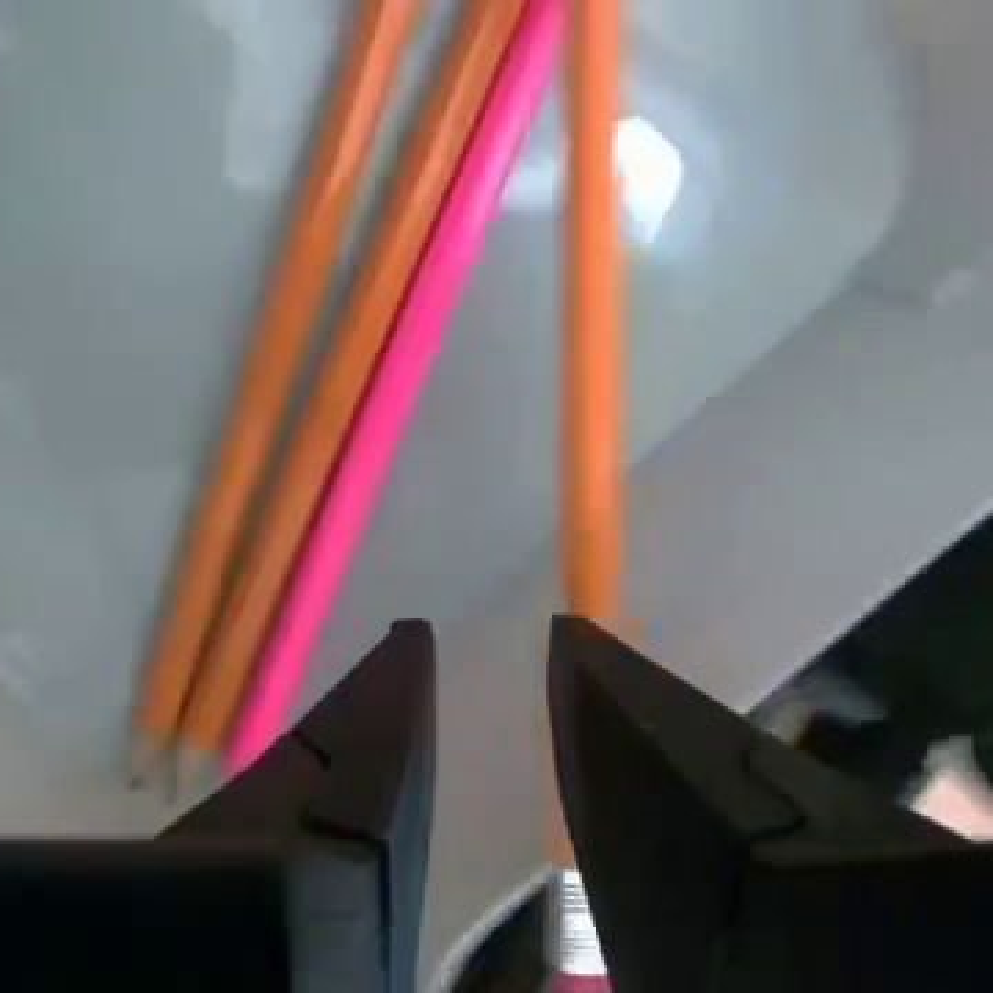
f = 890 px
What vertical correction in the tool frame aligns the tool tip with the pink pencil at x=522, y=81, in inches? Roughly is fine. The gripper should go 3 inches up.
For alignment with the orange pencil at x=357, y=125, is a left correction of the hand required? Yes.
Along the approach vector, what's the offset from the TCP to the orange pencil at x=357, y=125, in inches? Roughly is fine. Something like 2 inches.
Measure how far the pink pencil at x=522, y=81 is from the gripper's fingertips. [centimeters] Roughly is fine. 9 centimeters in a straight line.
